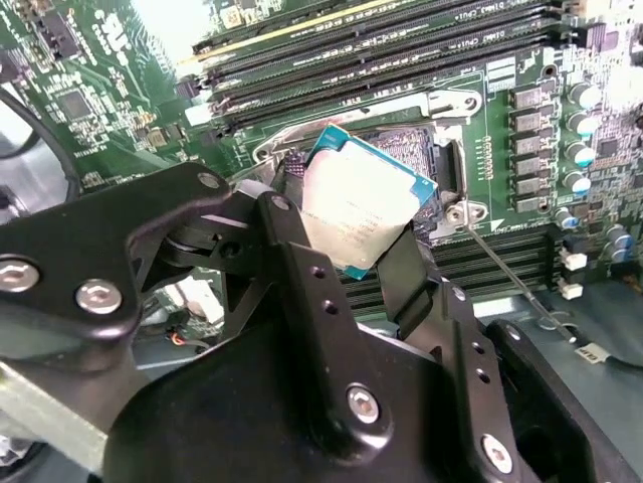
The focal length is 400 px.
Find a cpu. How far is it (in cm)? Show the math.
Pixel: (366, 197)
Endpoints: (303, 176), (400, 233)
Size in pixels = sqrt((400 - 303)**2 + (233 - 176)**2) = 113 px
Real size ~ 4.3 cm
Depth = focal length * real size / size in pixels = 400 * 4.3 / 113 = 15.2 cm
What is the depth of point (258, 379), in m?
0.065
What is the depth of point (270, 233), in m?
0.096
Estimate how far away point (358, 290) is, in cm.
22.8
